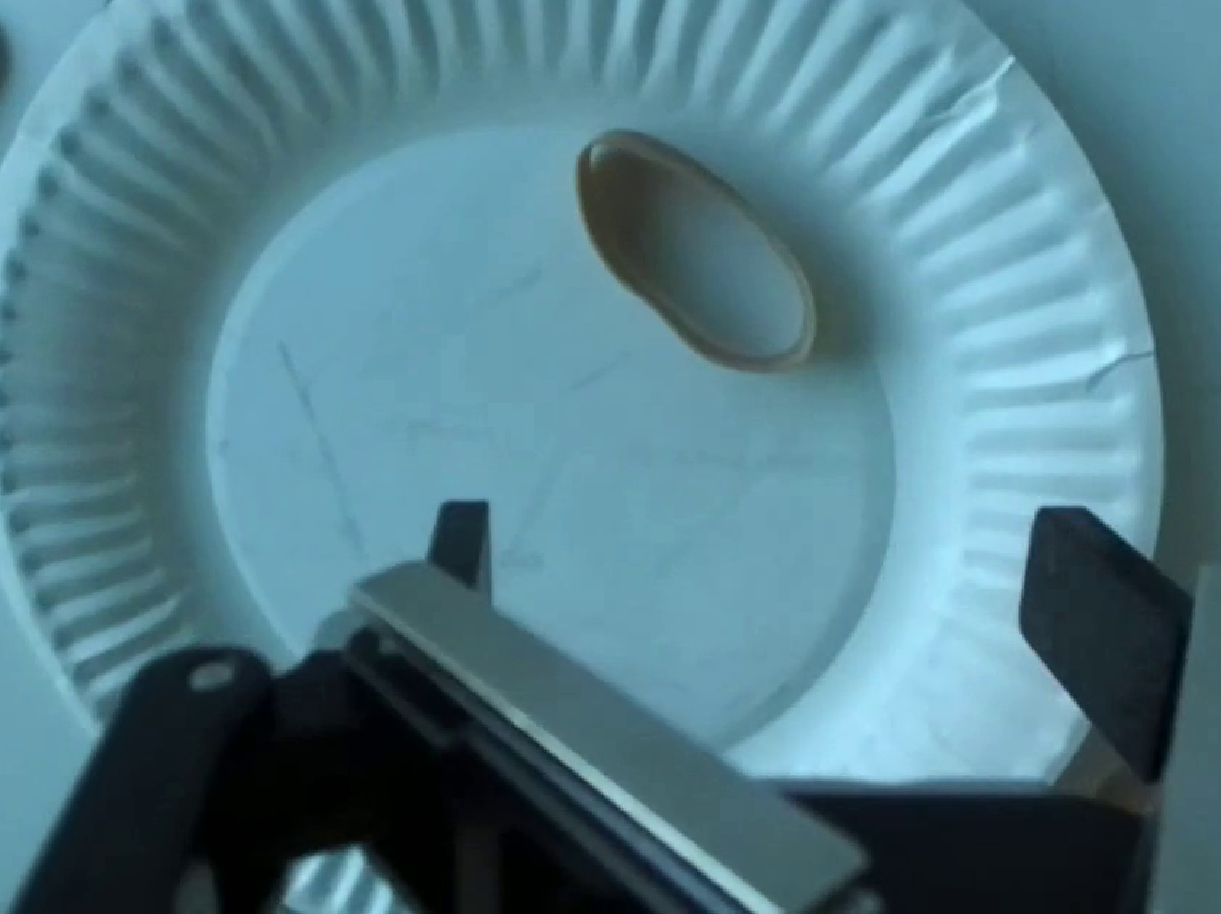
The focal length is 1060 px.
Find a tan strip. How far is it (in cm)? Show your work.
Location: (606, 219)
Opposite edges: (586, 145), (804, 362)
Apparent span = √((804 − 586)² + (362 − 145)²) = 308 px
Real span ≈ 5.7 cm
Depth = focal length × real span ÷ apparent span = 1060 × 5.7 ÷ 308 = 19.6 cm
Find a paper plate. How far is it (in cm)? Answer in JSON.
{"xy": [308, 335], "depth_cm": 21.8}
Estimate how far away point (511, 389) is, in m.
0.214
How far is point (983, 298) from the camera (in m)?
0.189
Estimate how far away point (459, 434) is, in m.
0.219
